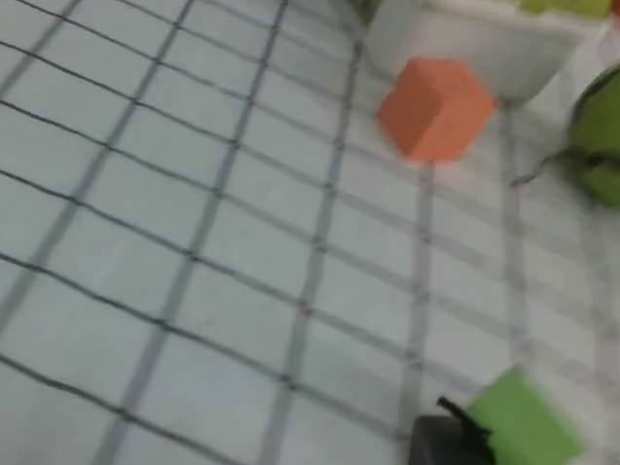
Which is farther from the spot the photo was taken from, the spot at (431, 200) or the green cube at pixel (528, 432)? The spot at (431, 200) is farther.
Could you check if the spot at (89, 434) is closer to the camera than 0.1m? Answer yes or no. No
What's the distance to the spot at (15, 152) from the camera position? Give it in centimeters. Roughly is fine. The camera is 32cm from the spot at (15, 152).
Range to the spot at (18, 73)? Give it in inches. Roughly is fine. Roughly 14in from the viewpoint.
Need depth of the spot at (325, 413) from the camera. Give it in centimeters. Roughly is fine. 30cm from the camera.
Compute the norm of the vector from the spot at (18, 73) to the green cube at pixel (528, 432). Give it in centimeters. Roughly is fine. It's about 24cm.
